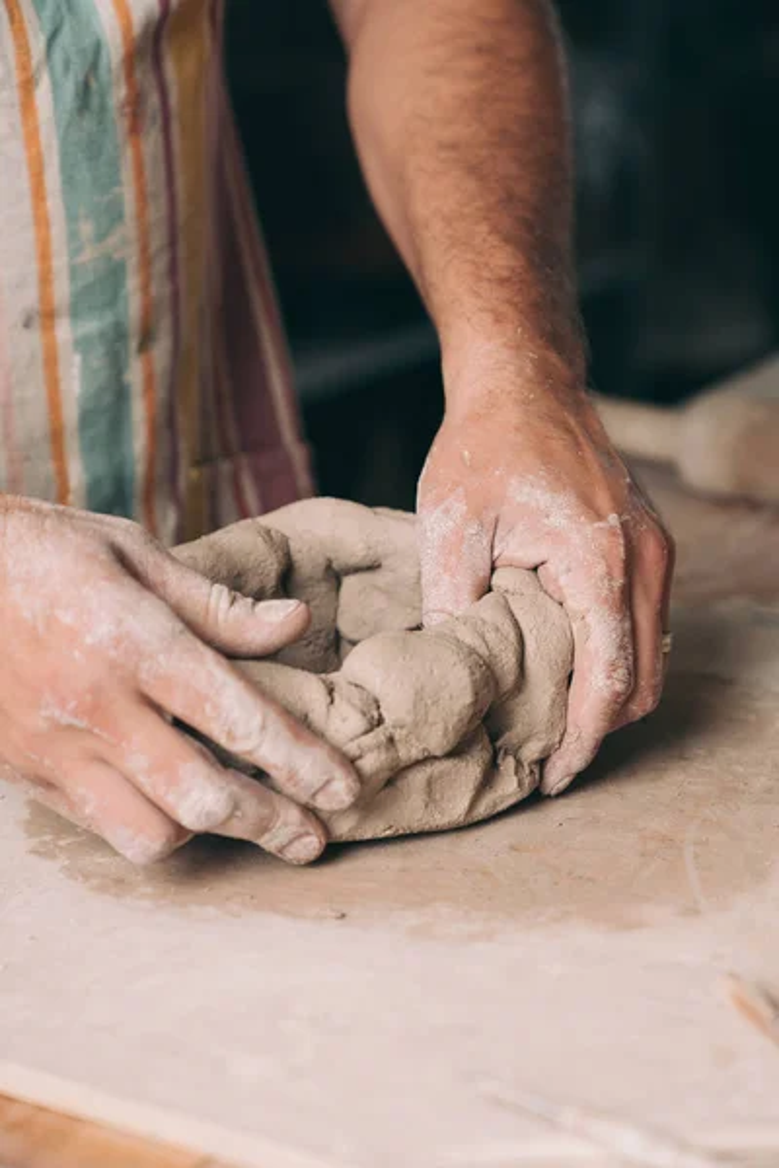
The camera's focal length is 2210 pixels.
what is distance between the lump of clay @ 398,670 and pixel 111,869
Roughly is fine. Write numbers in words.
sixteen centimetres
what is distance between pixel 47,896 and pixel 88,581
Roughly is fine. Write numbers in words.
fifteen centimetres
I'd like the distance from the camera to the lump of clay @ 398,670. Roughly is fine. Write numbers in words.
ninety-six centimetres
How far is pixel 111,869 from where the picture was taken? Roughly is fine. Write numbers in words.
ninety-eight centimetres
